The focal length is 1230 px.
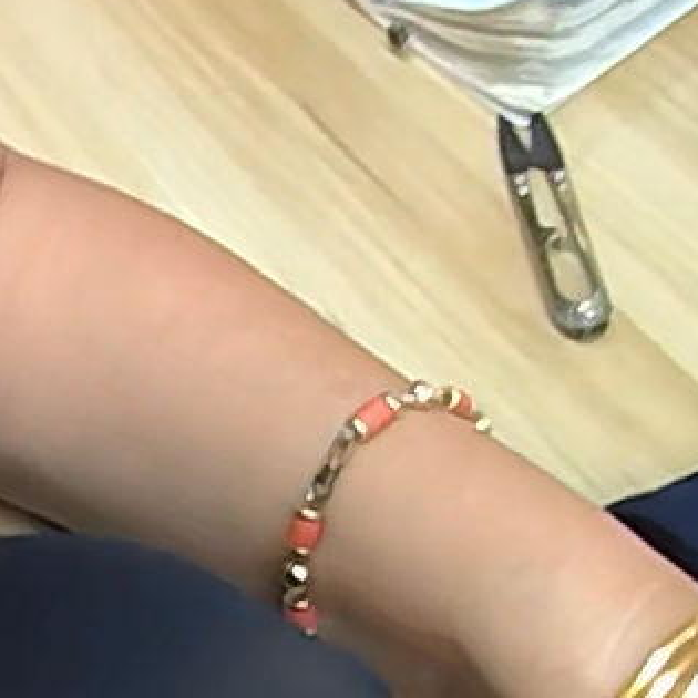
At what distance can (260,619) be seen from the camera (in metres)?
0.191

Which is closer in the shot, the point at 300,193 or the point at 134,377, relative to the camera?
the point at 134,377

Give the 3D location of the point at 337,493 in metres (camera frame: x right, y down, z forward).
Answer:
(-0.002, 0.027, 0.234)

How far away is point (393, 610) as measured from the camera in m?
0.225

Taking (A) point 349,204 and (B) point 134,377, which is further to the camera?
(A) point 349,204

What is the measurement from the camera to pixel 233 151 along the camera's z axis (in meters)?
0.418

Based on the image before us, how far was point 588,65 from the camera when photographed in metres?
0.434

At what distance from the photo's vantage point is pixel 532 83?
424mm

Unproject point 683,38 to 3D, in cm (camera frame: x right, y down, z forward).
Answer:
(12.4, -11.5, 45.3)

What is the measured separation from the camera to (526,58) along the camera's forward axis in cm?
41.6

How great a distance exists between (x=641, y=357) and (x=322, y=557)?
0.555 ft

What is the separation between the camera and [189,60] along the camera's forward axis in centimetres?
44.4

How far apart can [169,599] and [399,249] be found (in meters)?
0.219

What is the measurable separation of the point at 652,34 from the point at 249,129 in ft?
0.507

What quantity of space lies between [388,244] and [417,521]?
188mm

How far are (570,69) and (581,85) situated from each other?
1.5cm

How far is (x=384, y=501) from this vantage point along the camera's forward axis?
0.228 metres

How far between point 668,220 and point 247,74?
0.157 m

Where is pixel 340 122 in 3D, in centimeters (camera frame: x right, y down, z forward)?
(-0.3, -7.9, 42.7)

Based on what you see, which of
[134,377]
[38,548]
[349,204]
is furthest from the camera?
[349,204]

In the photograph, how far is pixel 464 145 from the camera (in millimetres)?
422

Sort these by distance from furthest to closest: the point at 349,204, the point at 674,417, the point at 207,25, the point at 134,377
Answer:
the point at 207,25
the point at 349,204
the point at 674,417
the point at 134,377

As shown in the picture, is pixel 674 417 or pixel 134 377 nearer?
pixel 134 377
